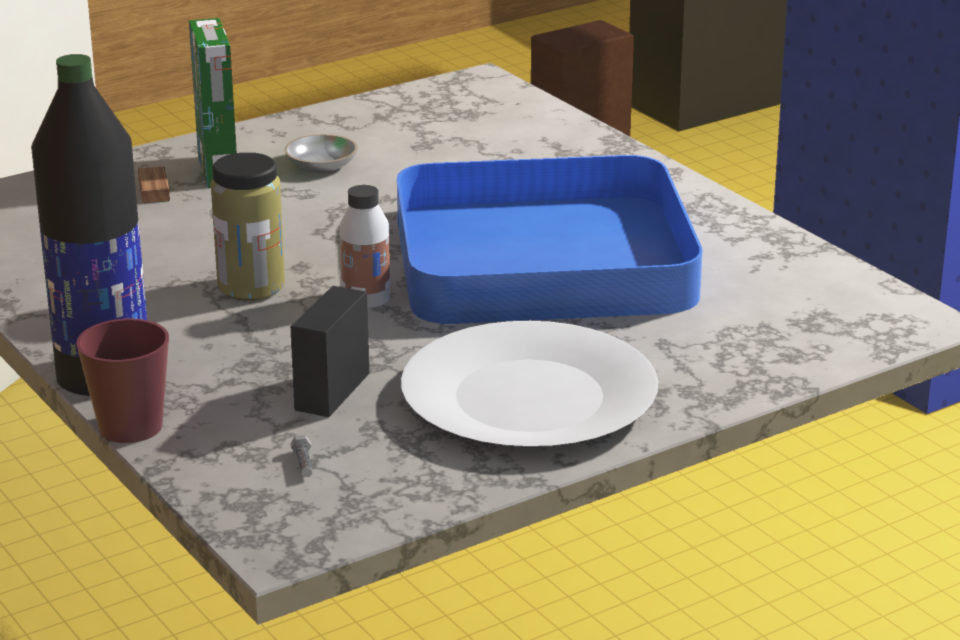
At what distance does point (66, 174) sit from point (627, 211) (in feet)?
2.264

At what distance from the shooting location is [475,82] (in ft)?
8.679

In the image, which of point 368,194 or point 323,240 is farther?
point 323,240

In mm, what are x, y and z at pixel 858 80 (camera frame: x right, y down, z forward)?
(601, -380, 3354)

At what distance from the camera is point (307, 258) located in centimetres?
219.7

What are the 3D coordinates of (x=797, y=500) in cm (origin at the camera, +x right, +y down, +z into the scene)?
(48.1, 27.3, 319.8)

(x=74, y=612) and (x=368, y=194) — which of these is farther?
(x=74, y=612)

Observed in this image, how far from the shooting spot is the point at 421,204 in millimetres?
2304

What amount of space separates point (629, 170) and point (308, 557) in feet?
2.507

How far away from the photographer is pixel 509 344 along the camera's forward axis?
6.577ft

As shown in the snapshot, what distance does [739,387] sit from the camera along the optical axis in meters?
1.951

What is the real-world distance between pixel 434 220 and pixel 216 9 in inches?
98.49

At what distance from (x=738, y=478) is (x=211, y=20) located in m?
1.276

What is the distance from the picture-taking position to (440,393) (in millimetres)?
1925

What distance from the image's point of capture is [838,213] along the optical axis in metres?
3.480

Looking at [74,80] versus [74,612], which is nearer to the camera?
[74,80]

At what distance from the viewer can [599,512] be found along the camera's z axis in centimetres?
317.0
